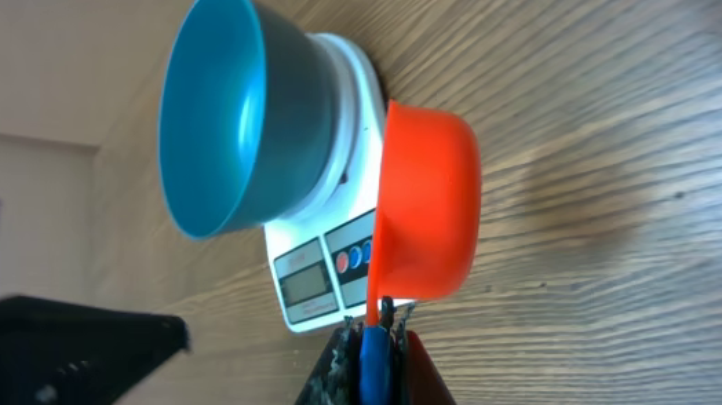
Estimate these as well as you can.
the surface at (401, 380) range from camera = 0.073 m.
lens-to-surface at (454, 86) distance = 0.276 m.
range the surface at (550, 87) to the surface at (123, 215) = 0.783 m.
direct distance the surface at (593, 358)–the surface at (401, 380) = 0.176 m.
